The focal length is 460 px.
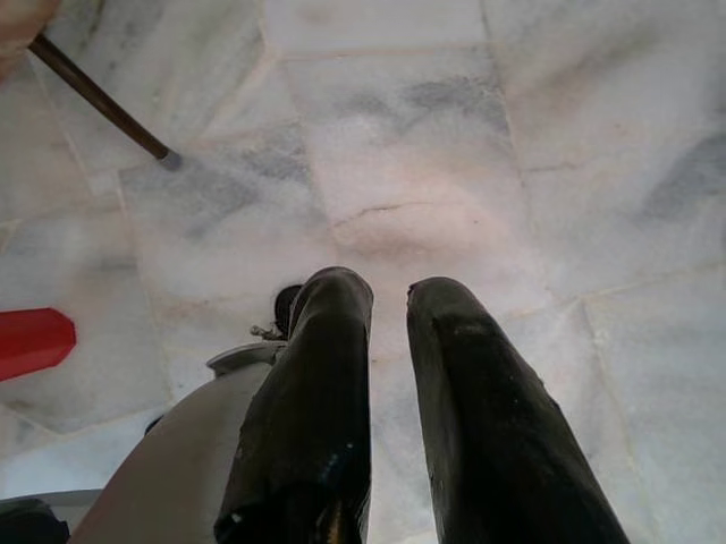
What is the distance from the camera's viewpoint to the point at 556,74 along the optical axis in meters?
0.635

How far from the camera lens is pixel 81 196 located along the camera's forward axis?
640 mm

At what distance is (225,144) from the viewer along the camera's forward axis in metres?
0.639

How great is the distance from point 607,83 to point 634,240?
0.226 metres

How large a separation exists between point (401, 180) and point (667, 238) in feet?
1.269

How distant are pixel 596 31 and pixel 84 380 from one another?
2.864 feet

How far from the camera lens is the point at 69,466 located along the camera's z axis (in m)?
0.643

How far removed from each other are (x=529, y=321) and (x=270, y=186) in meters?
0.413

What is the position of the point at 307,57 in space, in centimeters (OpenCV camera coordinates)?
(-7.2, -28.9, 63.4)

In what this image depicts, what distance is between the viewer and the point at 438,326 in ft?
0.238

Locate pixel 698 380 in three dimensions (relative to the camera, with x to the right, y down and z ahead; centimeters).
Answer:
(48.2, 16.5, 63.8)

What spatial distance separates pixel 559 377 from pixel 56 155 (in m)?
0.778

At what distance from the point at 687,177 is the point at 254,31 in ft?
2.107

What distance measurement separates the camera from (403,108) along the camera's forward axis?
640 mm

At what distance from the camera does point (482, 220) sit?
0.641m

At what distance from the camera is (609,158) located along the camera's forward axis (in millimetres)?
636

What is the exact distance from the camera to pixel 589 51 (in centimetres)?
63.5

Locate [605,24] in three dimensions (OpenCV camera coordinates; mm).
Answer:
(346, -337, 634)
